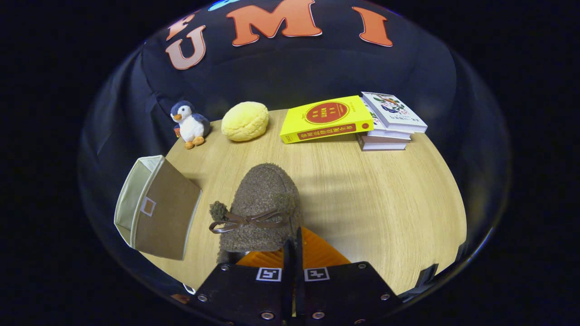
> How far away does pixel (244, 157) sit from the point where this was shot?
0.438 meters
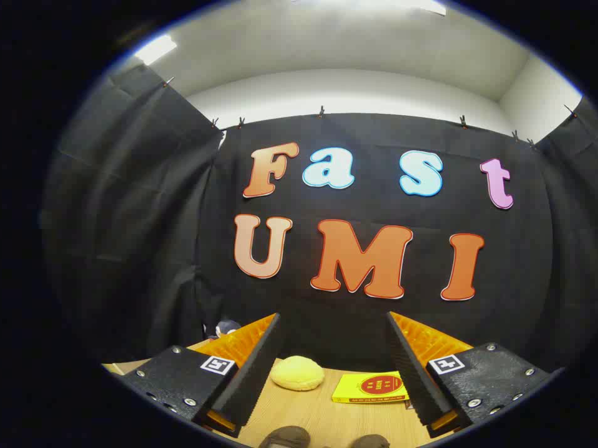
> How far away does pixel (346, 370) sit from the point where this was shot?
0.618 meters
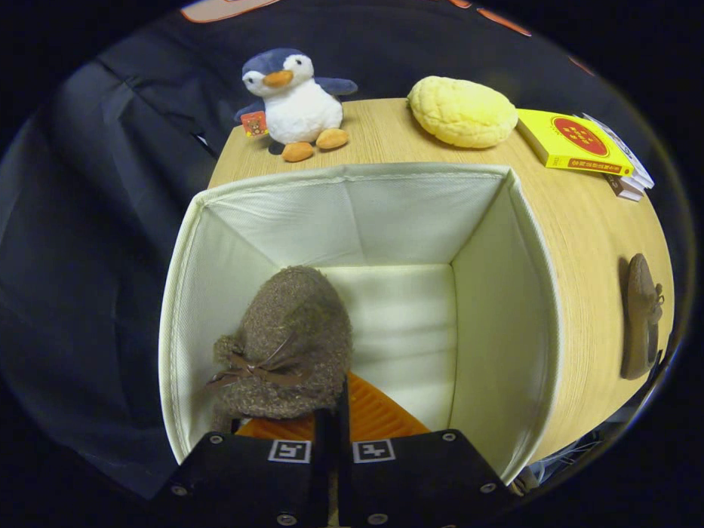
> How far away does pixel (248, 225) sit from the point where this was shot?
0.181 meters
